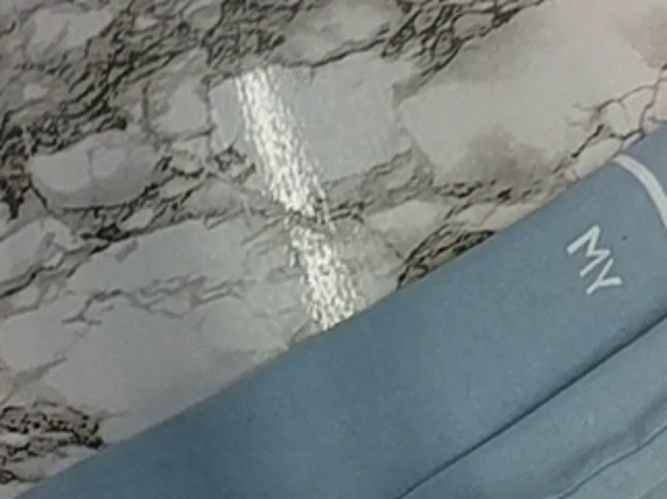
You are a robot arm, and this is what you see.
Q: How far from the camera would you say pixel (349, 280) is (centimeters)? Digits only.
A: 20.4
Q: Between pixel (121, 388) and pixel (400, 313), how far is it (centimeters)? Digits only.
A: 8.3
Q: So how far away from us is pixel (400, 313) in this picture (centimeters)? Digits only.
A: 19.8
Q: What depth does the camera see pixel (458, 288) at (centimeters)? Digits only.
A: 19.8
